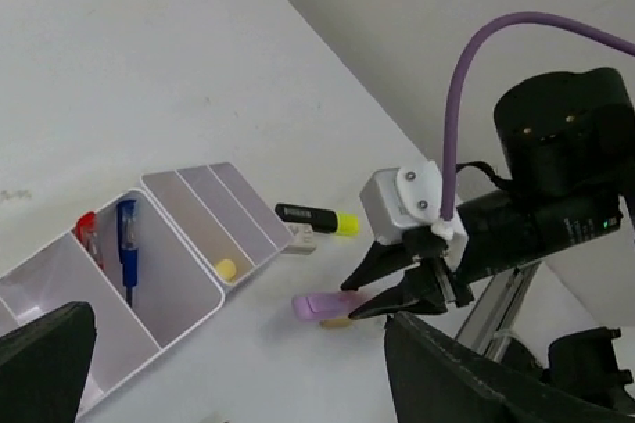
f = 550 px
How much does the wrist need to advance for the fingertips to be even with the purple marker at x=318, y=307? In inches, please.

Approximately 6.7 inches

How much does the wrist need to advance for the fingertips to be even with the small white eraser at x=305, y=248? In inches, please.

Approximately 11.5 inches

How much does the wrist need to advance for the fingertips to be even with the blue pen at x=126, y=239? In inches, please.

Approximately 6.1 inches

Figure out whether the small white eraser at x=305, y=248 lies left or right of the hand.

Right

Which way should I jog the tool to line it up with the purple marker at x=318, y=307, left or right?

Right

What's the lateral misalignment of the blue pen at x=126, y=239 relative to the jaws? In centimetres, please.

Left by 8.2 centimetres

